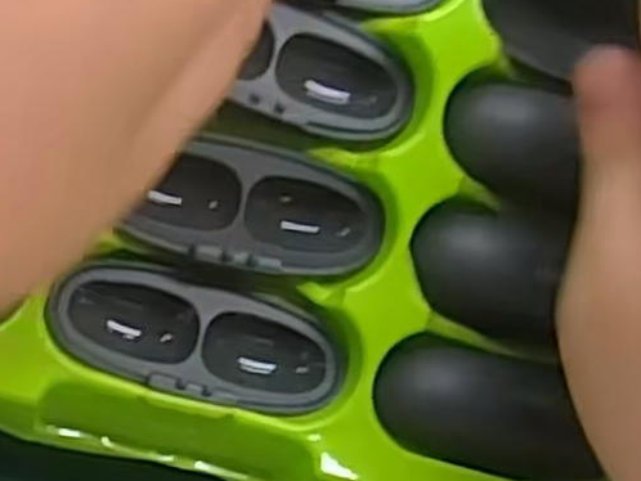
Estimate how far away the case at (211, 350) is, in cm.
22.7
